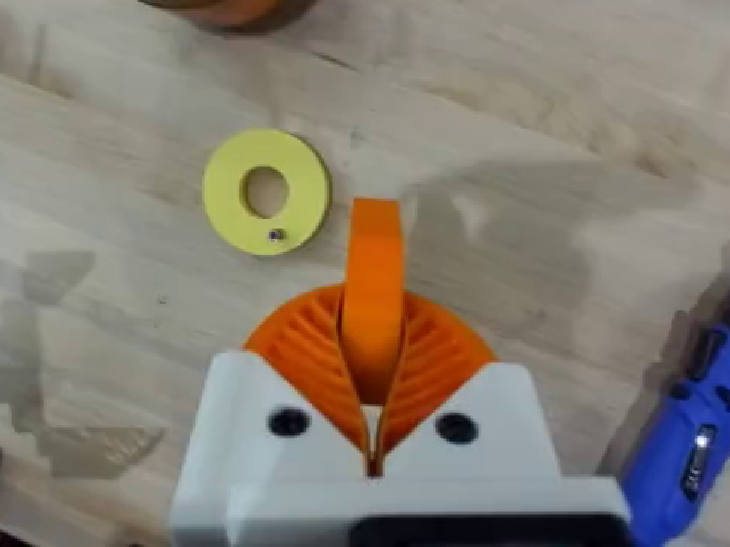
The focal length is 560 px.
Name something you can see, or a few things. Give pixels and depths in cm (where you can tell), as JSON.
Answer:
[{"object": "flat yellow ring-shaped disc", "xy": [266, 192]}, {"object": "wooden counter", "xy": [548, 198], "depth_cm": 38.6}, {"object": "small orange ribbed plastic wedge", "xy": [373, 289], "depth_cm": 17.9}, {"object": "blue cylindrical screwdriver", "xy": [717, 403], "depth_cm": 35.3}]

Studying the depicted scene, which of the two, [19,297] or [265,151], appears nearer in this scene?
[265,151]

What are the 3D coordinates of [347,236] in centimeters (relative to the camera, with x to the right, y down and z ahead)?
(-1.3, -2.7, 40.3)

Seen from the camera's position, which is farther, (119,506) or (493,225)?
(119,506)

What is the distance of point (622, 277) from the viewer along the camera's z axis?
0.389 metres

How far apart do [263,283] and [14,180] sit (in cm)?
21.1

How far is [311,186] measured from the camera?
38.6cm

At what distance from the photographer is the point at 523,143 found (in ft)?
1.256

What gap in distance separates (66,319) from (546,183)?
37.9cm

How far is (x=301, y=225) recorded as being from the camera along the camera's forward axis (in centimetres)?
39.0

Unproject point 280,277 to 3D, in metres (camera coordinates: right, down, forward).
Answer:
(-0.063, 0.003, 0.413)

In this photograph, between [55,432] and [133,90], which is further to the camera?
[55,432]

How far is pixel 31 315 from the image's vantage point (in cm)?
43.9

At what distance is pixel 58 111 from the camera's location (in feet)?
1.350

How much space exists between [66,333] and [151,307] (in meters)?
0.076

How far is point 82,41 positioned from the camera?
15.82 inches

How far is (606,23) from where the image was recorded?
0.367 metres

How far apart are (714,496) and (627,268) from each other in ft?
0.576
